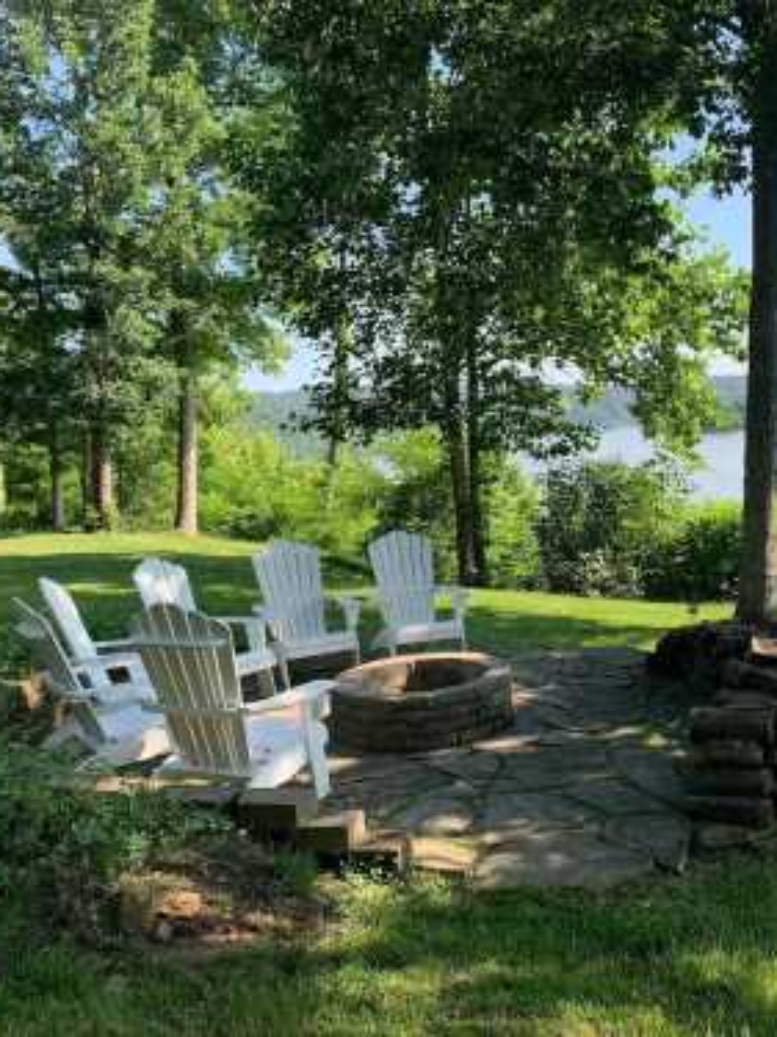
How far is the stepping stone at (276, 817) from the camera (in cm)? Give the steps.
Edge pixels: (233, 815), (320, 807)
Real span ≈ 28.1 cm
Span in the image = sqrt((320 - 233)^2 + (815 - 807)^2) = 87 px
Focal length ≈ 990 px
Depth = focal length * real span / span in the image = 990 * 28.1 / 87 = 319.8 cm
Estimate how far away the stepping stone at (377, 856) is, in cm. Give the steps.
Edge pixels: (348, 853), (413, 853)
Real span ≈ 20.7 cm
Span in the image = 413 - 348 = 65 px
Depth = focal length * real span / span in the image = 990 * 20.7 / 65 = 315.3 cm
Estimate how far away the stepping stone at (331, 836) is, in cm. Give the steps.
Edge pixels: (293, 840), (368, 829)
Real span ≈ 23.9 cm
Span in the image = sqrt((368 - 293)^2 + (840 - 829)^2) = 76 px
Depth = focal length * real span / span in the image = 990 * 23.9 / 76 = 311.3 cm
